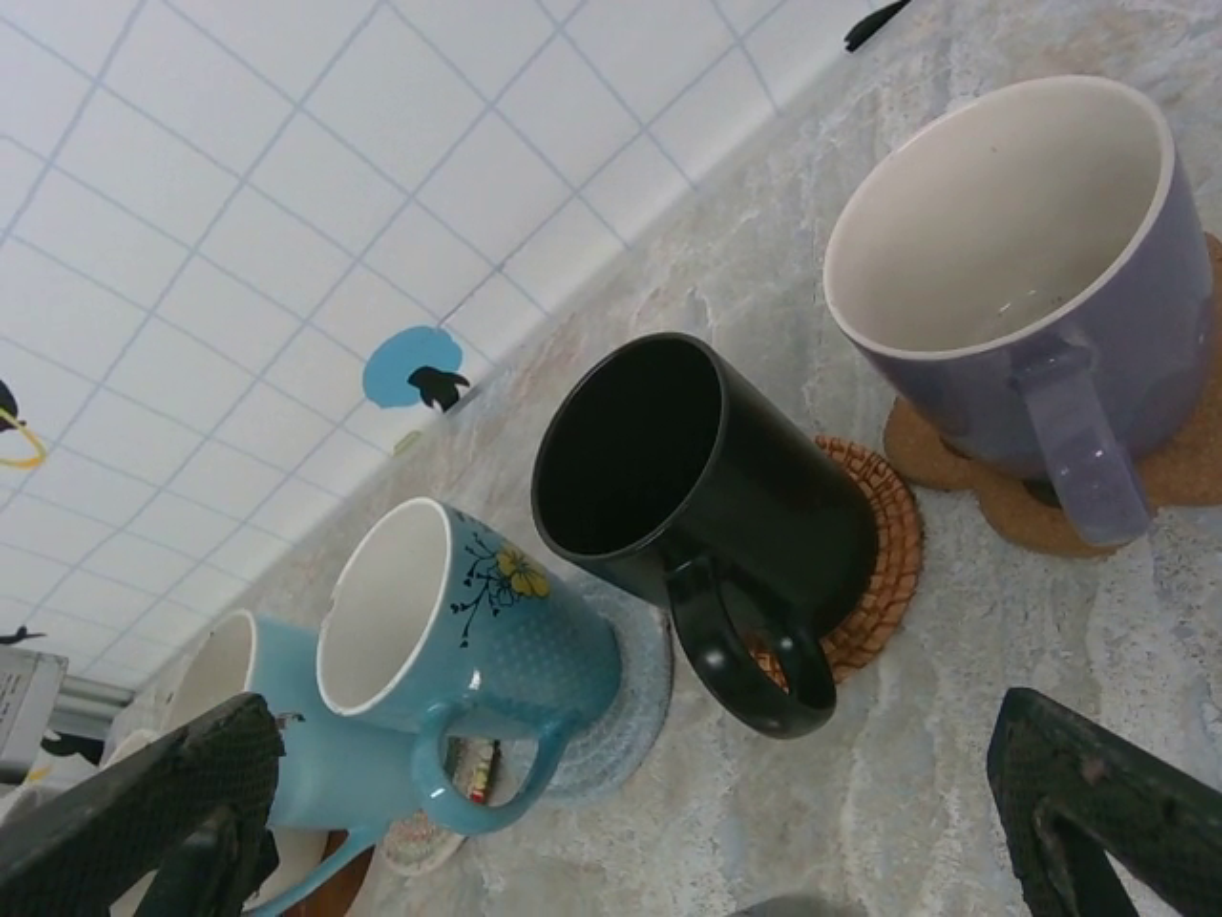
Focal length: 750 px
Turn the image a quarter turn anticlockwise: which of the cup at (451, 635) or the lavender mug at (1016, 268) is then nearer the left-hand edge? The lavender mug
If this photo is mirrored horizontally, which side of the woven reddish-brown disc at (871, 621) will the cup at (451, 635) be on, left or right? Right
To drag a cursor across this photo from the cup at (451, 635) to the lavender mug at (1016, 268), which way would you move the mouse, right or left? Right
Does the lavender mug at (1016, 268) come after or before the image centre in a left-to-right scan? After
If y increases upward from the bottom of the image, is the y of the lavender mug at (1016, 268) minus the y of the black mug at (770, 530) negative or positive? Positive
